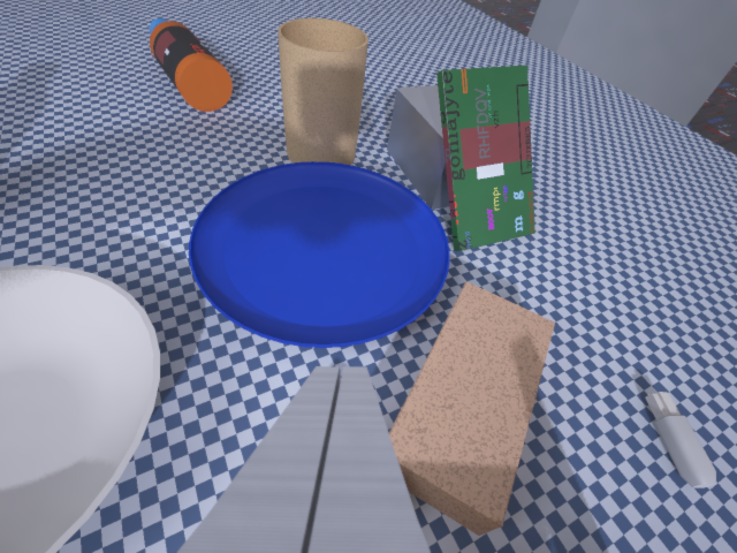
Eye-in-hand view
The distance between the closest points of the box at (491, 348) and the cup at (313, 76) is 178 mm.
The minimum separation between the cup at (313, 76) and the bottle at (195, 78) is 90 mm.
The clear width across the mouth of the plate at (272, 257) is 189 mm.
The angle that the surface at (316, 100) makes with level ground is 89°.
